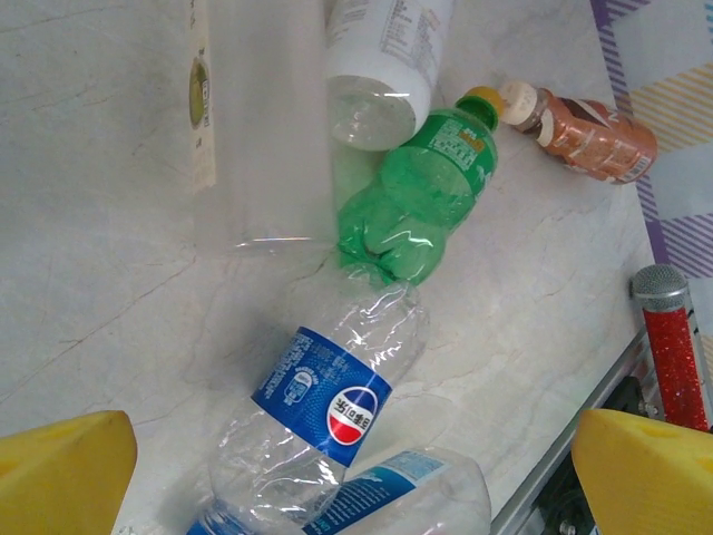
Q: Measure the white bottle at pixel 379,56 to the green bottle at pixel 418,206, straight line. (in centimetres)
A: about 7.5cm
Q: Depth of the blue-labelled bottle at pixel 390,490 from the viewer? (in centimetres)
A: about 22.5cm
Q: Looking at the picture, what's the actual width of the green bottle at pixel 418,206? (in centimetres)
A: about 5.6cm
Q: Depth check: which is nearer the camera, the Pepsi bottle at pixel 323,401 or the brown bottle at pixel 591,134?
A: the Pepsi bottle
